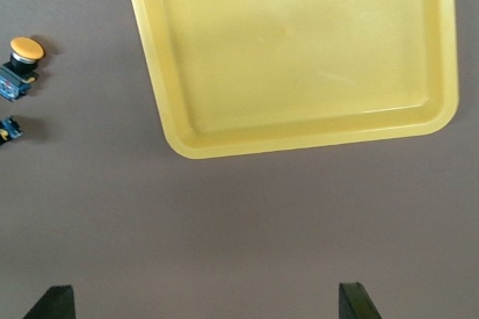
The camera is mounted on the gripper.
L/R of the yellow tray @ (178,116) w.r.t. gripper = Left
